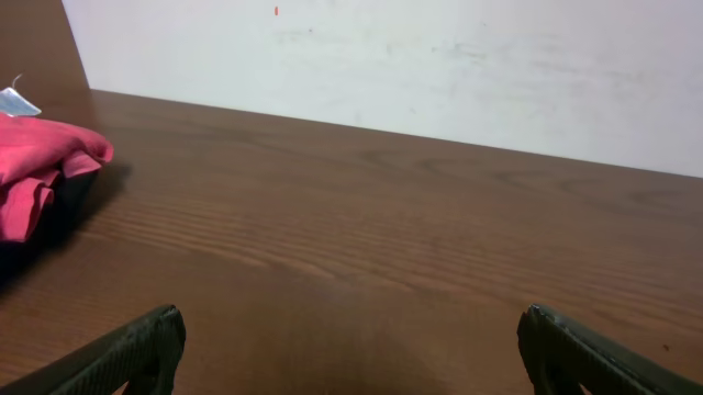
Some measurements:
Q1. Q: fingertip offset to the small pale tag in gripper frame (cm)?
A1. left: 33.1 cm, up: 0.1 cm and forward: 27.9 cm

